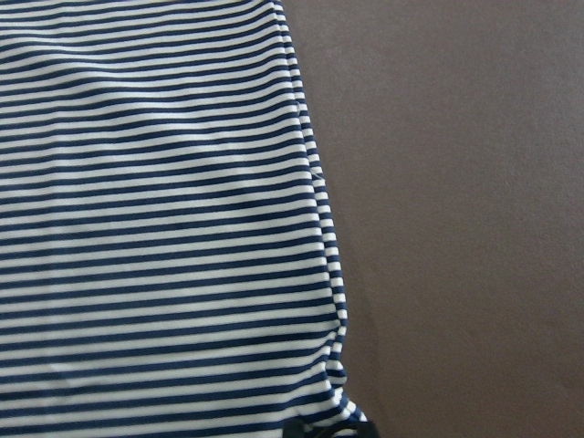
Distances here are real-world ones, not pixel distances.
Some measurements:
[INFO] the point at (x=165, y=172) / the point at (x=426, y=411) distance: 14.7cm
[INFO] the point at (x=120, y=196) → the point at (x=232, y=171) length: 5.1cm
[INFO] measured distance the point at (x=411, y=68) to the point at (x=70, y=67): 16.6cm
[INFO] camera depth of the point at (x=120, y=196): 18.8cm
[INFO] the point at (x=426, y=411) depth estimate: 16.1cm
